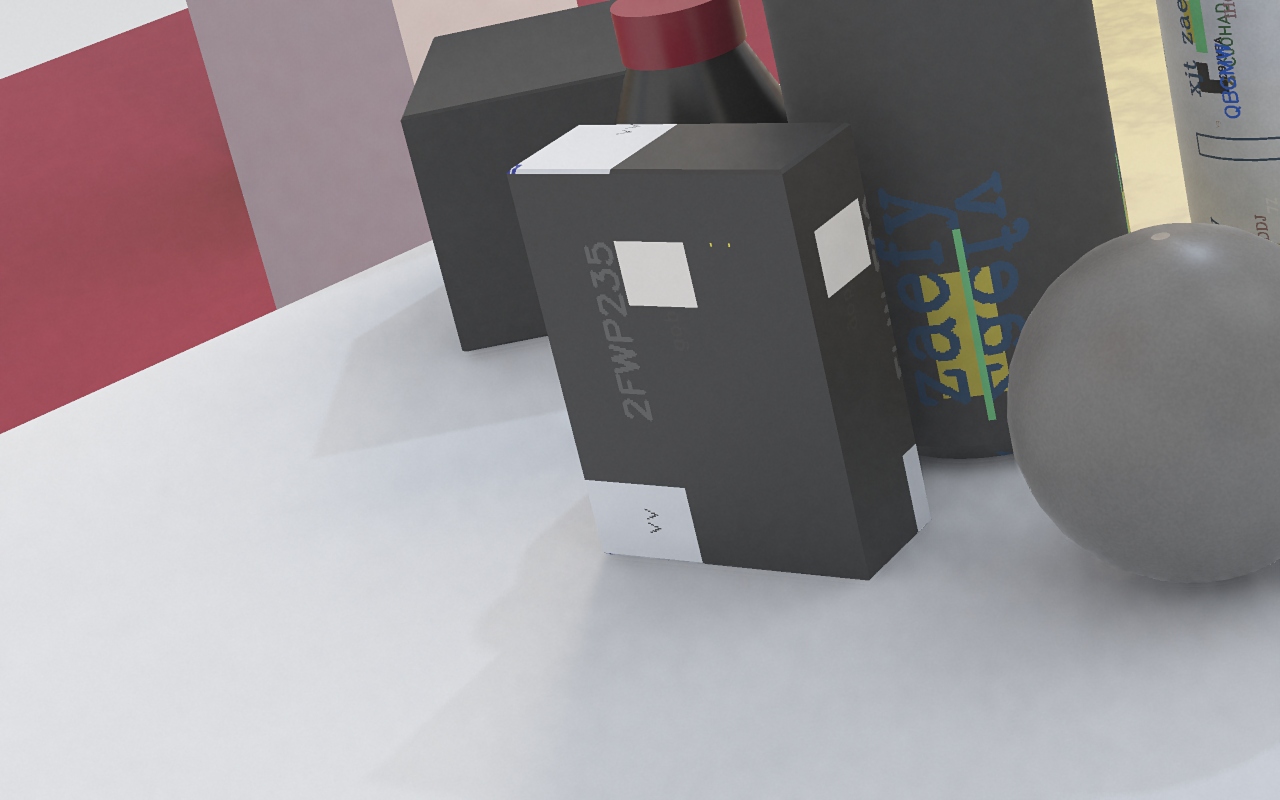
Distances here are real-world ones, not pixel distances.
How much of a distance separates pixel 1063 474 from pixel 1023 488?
0.082 m

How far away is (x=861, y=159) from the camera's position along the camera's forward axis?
2.013ft

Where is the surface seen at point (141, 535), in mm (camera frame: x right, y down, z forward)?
(-126, 34, 712)

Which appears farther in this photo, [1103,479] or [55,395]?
[55,395]

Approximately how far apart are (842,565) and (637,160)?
0.317ft

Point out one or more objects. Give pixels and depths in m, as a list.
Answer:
- box (724, 344): 0.592 m

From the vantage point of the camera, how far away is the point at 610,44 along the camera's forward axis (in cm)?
77.2

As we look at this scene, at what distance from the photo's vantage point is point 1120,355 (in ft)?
1.741

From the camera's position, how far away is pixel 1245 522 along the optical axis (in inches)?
20.98

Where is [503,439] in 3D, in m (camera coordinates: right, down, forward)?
(-0.035, 0.010, 0.716)

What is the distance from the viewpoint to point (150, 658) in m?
0.644

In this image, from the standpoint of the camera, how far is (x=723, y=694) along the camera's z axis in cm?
56.8

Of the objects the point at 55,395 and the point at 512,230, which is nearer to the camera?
the point at 512,230

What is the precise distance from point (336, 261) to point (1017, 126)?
154.0 centimetres

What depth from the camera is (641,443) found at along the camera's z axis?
2.027ft

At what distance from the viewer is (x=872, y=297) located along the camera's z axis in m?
0.593

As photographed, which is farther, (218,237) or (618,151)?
(218,237)
